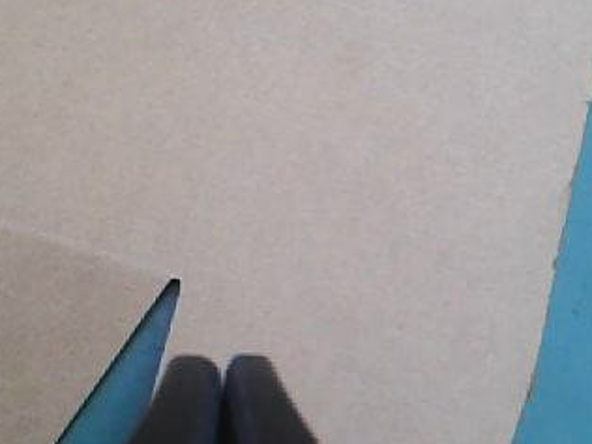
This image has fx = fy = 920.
In this image, the depth of point <516, 75> is roughly 28.4 cm.
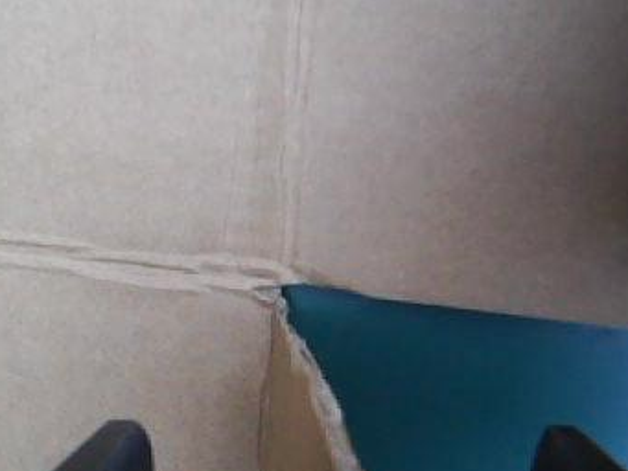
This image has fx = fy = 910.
In this image, the depth of point <146, 100> is roughly 16.1 cm.
